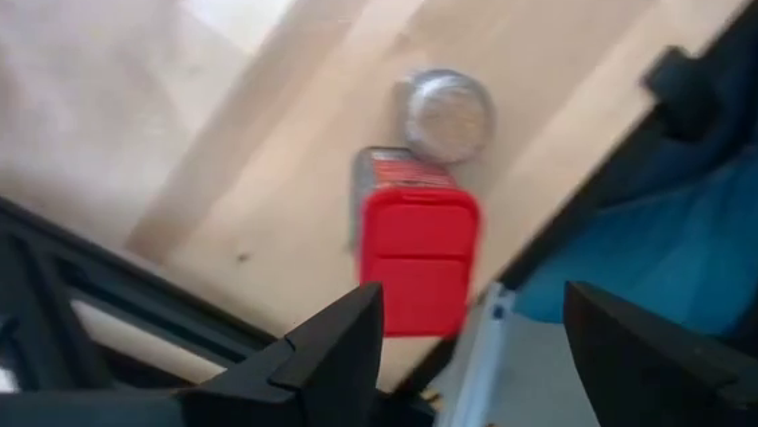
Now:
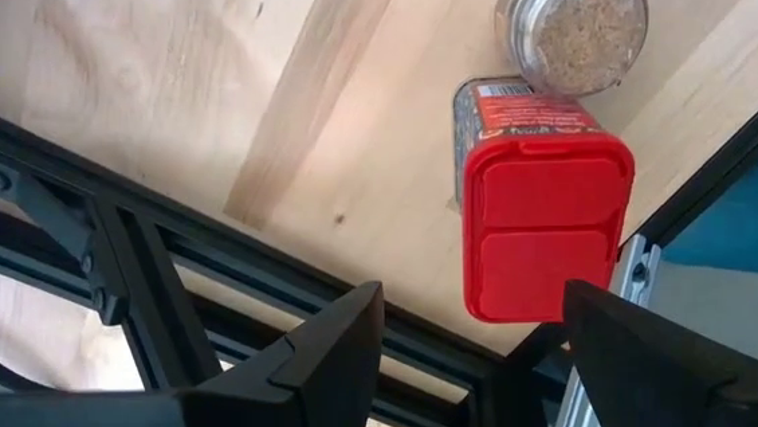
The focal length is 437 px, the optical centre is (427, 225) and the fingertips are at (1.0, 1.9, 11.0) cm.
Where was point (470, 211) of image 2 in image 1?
[366, 242]
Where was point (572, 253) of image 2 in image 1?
[441, 277]
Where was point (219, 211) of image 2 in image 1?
[119, 246]
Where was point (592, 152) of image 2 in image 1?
[453, 201]
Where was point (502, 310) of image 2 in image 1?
[396, 325]
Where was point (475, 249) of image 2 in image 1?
[370, 271]
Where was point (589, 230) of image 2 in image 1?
[452, 260]
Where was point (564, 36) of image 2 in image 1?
[438, 121]
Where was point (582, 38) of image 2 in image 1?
[450, 124]
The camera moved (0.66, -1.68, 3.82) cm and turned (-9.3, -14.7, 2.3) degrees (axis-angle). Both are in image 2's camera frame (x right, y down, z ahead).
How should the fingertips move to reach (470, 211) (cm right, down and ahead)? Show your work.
In image 1: (366, 242)
Lens distortion: small
With the camera's turn undone = (366, 242) rotated by (9.3, 14.7, -2.3) degrees = (478, 171)
Disparity in y = 171 − 211 = -40 px
Pixels from centre = 171 − 225 = -54 px
Depth = (focal length × move down − pixels from centre × move ahead) ÷ disparity = (437 × (-1.68) − (-54) × 3.82) ÷ (-40) = (-734.16 − (-206.28)) ÷ (-40) = -527.88 ÷ (-40) = 13.2 cm
Right of the camera = (x − centre x) × depth ÷ focal length = (470 − 427) × 13.2 ÷ 437 = 1.3 cm
Down from the camera = (y − centre y) × depth ÷ focal length = (211 − 225) × 13.2 ÷ 437 = -0.4 cm
Offset = (right, down, depth) − fingertips = (1.3, -0.4, 13.2) − (1.0, 1.9, 11.0) = (0.3, -2.3, 2.2) cm
Between the fingers? no
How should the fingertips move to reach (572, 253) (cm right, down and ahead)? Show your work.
In image 1: (441, 277)
Lens distortion: small
With the camera's turn undone = (441, 277) rotated by (9.3, 14.7, -2.3) degrees = (557, 203)
Disparity in y = 203 − 253 = -50 px
Pixels from centre = 203 − 225 = -22 px
Depth = (focal length × move down − pixels from centre × move ahead) ÷ disparity = (437 × (-1.68) − (-22) × 3.82) ÷ (-50) = (-734.16 − (-84.04)) ÷ (-50) = -650.12 ÷ (-50) = 13.0 cm
Right of the camera = (x − centre x) × depth ÷ focal length = (572 − 427) × 13.0 ÷ 437 = 4.3 cm
Down from the camera = (y − centre y) × depth ÷ focal length = (253 − 225) × 13.0 ÷ 437 = 0.8 cm
Offset = (right, down, depth) − fingertips = (4.3, 0.8, 13.0) − (1.0, 1.9, 11.0) = (3.3, -1.1, 2.0) cm
Between the fingers? no
